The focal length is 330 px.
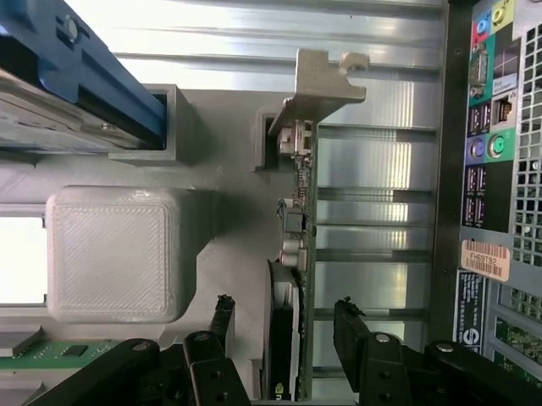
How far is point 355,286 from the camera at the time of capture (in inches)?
8.66

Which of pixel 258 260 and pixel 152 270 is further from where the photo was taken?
pixel 258 260

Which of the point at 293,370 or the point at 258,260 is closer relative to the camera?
the point at 293,370

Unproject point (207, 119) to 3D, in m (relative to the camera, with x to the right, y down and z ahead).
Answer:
(-0.039, -0.053, 0.203)

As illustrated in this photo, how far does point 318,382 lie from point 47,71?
0.226 metres

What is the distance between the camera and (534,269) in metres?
0.151

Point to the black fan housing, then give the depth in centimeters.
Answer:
(281, 337), 13.5 centimeters

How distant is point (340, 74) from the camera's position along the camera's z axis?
0.086 meters

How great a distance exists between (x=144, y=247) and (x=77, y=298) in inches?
0.67

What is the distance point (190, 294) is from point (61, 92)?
59 mm

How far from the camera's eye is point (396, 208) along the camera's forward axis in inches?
8.59

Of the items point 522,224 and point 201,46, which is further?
point 201,46

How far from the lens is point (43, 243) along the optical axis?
0.613 ft

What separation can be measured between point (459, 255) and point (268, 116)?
14.3 cm

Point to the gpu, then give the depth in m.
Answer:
[302,228], 0.139 m

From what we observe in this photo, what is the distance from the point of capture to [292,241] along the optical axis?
0.464 ft

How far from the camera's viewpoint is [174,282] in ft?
0.221

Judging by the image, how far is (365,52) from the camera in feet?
0.697

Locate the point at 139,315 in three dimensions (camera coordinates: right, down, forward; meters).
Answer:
(-0.026, 0.022, 0.067)
